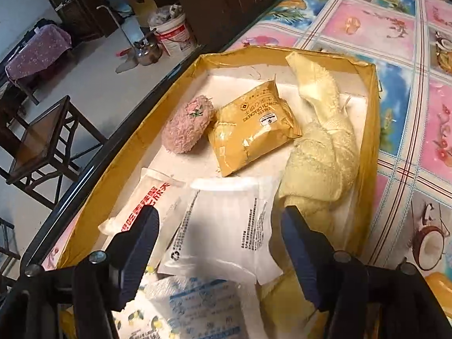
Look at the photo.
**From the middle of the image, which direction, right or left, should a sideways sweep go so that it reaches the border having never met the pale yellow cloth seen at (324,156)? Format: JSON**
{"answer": "left"}

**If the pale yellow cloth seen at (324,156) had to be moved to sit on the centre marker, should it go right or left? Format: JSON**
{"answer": "left"}

